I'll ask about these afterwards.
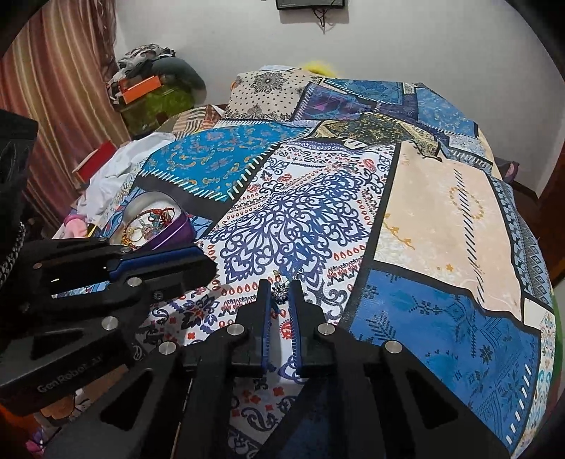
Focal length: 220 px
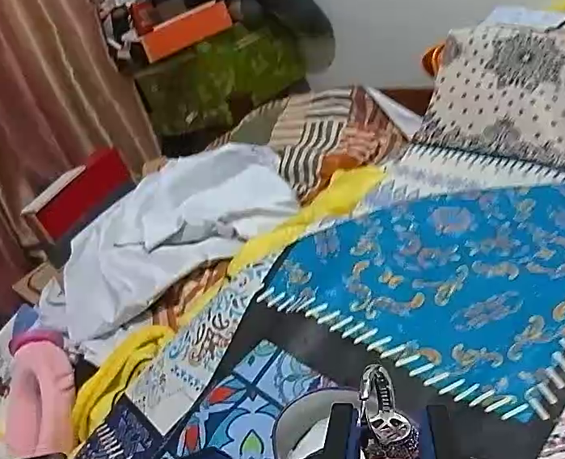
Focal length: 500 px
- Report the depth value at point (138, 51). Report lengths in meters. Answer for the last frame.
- 1.564 m
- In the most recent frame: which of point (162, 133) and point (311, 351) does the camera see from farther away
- point (162, 133)
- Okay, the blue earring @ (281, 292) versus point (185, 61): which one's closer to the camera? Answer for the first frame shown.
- the blue earring @ (281, 292)
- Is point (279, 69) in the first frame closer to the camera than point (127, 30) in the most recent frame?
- yes
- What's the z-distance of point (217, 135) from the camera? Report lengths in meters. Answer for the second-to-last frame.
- 0.345 m
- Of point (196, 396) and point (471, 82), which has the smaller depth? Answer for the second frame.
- point (196, 396)
